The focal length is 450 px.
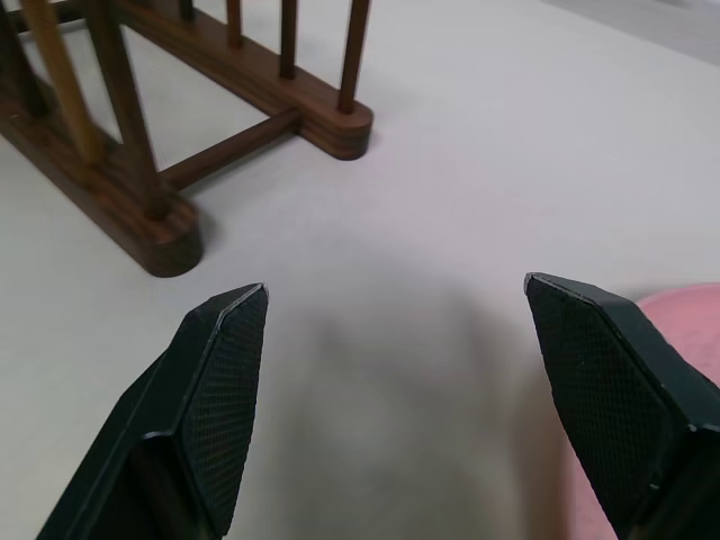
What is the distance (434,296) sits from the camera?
163 millimetres

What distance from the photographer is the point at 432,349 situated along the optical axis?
14.8 cm

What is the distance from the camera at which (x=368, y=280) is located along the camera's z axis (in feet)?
0.539

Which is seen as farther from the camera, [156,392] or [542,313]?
[542,313]

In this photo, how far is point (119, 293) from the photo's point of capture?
0.150 metres

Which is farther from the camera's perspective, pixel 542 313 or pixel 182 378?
pixel 542 313

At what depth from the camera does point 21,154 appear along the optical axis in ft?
0.620

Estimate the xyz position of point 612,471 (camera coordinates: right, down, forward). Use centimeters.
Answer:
(4.1, 3.2, 6.9)

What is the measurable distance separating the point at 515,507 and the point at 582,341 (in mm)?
68

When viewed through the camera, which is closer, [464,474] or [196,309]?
[196,309]

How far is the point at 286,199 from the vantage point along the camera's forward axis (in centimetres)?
19.0

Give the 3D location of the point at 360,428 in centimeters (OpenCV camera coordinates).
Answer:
(0.2, 4.5, 12.6)

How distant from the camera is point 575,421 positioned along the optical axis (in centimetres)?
8.0

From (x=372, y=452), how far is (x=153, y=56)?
253mm

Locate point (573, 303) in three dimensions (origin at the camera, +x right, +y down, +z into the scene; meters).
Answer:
(0.040, 0.006, 0.081)

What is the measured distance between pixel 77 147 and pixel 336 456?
15.3 cm

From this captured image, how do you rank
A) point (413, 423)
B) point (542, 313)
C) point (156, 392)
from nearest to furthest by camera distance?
point (156, 392), point (542, 313), point (413, 423)

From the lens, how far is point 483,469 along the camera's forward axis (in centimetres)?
12.6

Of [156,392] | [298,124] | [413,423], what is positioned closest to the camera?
[156,392]

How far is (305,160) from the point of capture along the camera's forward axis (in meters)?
0.209

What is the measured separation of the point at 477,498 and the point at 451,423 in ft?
0.069

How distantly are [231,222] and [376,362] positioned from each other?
82 millimetres

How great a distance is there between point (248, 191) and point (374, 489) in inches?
5.01
